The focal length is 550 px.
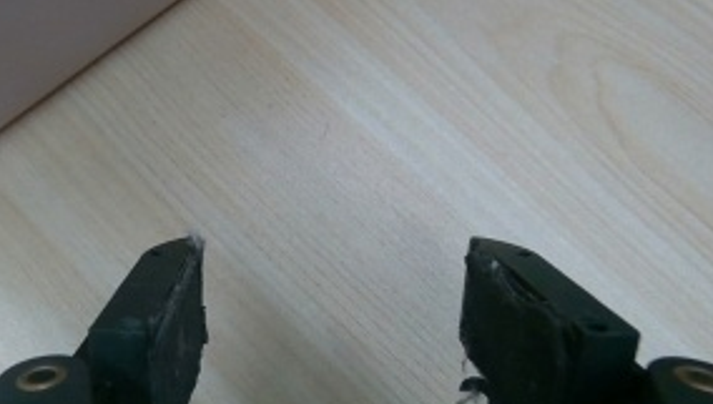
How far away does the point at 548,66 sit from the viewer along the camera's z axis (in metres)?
0.17

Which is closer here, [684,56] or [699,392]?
[699,392]

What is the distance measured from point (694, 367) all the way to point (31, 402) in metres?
0.08

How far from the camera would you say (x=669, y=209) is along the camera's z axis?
16.2 cm

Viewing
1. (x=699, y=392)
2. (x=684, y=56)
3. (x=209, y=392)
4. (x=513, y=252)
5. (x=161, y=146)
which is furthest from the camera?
(x=684, y=56)

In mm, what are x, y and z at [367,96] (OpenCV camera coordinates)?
(3, -30, 158)

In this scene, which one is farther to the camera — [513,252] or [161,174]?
[161,174]

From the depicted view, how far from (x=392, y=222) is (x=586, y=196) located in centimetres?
5.5

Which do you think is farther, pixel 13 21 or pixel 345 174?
pixel 345 174

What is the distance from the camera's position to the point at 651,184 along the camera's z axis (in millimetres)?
164

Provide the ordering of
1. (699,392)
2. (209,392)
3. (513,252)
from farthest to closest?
(209,392), (513,252), (699,392)

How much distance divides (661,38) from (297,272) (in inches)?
5.35

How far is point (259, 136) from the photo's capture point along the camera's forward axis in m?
0.15

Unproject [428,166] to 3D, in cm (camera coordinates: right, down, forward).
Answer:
(1.9, -0.9, 15.3)

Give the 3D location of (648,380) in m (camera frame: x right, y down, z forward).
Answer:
(0.036, 0.022, 0.071)

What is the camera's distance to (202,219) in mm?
136

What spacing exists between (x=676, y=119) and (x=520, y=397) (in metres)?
0.12

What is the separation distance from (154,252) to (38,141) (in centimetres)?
7.2

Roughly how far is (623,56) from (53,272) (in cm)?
17.4

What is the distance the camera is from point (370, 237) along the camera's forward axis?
0.14 meters

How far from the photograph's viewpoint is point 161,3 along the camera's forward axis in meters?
0.15

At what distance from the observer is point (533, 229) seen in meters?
0.15

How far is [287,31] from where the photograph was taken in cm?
16.2
